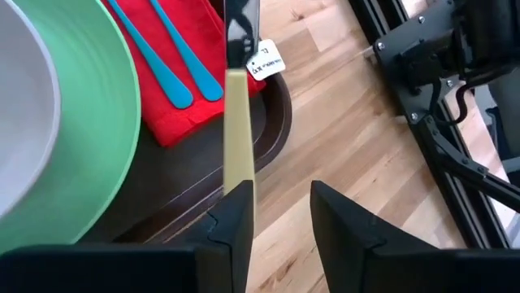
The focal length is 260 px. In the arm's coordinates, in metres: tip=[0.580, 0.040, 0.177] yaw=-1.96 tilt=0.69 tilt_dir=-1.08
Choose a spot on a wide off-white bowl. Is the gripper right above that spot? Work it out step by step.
Wide off-white bowl: at (29, 89)
Spot straight below the gripper: (196, 195)
Offset right in the picture ~ -0.125 m
Offset up in the picture ~ 0.074 m
Picture right, in the arm's axes = (cos(yaw), sin(yaw)) = (cos(-1.96), sin(-1.96)) = (-0.379, -0.925)
Picture up, in the arm's axes = (-sin(yaw), cos(yaw)) = (0.925, -0.379)
Move = offset right * picture right + offset up * picture up = -0.125 * (-0.379, -0.925) + 0.074 * (0.925, -0.379) = (0.116, 0.088) m
Target = tip + move = (0.580, 0.040) + (0.116, 0.088) = (0.696, 0.128) m
Length of the move = sqrt(0.116**2 + 0.088**2) = 0.146 m
Lined up (within 0.02 m)? 0.146 >= 0.02, so no
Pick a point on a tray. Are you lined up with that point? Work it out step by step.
Tray: at (171, 190)
Spot straight below the gripper: (196, 195)
Offset right in the picture ~ -0.022 m
Offset up in the picture ~ 0.004 m
Picture right, in the arm's axes = (cos(yaw), sin(yaw)) = (cos(-1.96), sin(-1.96)) = (-0.379, -0.925)
Picture up, in the arm's axes = (-sin(yaw), cos(yaw)) = (0.925, -0.379)
Move = offset right * picture right + offset up * picture up = -0.022 * (-0.379, -0.925) + 0.004 * (0.925, -0.379) = (0.012, 0.019) m
Target = tip + move = (0.580, 0.040) + (0.012, 0.019) = (0.592, 0.059) m
Length of the move = sqrt(0.012**2 + 0.019**2) = 0.022 m
Lined up (within 0.02 m)? 0.022 >= 0.02, so no
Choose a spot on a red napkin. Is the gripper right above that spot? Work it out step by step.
Red napkin: at (172, 122)
Spot straight below the gripper: (196, 195)
Offset right in the picture ~ -0.026 m
Offset up in the picture ~ 0.064 m
Picture right, in the arm's axes = (cos(yaw), sin(yaw)) = (cos(-1.96), sin(-1.96)) = (-0.379, -0.925)
Picture up, in the arm's axes = (-sin(yaw), cos(yaw)) = (0.925, -0.379)
Move = offset right * picture right + offset up * picture up = -0.026 * (-0.379, -0.925) + 0.064 * (0.925, -0.379) = (0.069, 0.000) m
Target = tip + move = (0.580, 0.040) + (0.069, 0.000) = (0.649, 0.040) m
Length of the move = sqrt(0.069**2 + 0.000**2) = 0.069 m
Lined up (within 0.02 m)? 0.069 >= 0.02, so no
